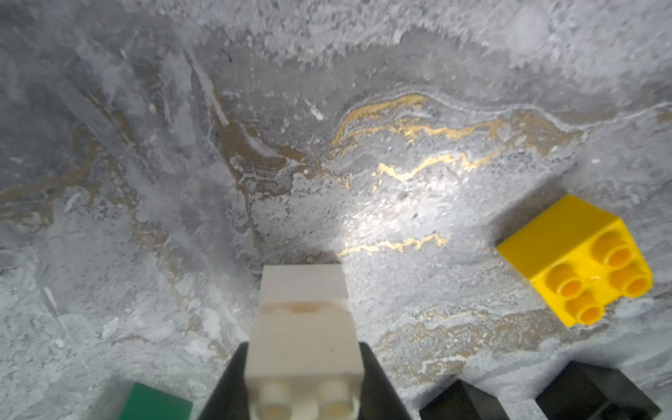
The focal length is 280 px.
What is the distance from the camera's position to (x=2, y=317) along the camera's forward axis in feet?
0.340

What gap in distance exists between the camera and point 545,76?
92 millimetres

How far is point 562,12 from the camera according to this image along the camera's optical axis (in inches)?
3.33

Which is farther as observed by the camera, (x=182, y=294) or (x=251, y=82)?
(x=182, y=294)

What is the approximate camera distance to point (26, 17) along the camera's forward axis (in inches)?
2.60

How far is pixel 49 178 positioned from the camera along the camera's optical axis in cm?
8.4

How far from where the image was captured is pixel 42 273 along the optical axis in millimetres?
98

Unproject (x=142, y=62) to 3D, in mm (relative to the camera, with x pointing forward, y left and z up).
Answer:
(74, 56, 40)

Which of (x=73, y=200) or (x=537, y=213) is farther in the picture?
(x=537, y=213)

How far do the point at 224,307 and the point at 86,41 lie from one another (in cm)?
9.7

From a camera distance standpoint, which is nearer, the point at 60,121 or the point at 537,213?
the point at 60,121

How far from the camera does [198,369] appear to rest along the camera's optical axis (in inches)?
5.08

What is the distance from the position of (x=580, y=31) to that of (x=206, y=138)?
0.114 meters

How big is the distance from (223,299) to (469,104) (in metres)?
0.113

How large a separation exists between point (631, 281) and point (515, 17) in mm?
88

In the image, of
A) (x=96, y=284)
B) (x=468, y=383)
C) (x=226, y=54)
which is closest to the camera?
(x=226, y=54)

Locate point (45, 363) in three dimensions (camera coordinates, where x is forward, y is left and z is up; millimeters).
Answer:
(117, 135, -67)

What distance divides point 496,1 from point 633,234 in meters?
0.106

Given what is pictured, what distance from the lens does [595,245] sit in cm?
9.9

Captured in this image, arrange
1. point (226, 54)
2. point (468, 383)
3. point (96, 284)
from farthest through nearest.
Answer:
1. point (468, 383)
2. point (96, 284)
3. point (226, 54)

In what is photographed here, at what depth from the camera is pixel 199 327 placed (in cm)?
11.8

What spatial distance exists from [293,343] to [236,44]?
0.082 meters

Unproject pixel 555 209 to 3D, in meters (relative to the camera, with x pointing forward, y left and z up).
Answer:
(0.112, -0.080, 0.000)
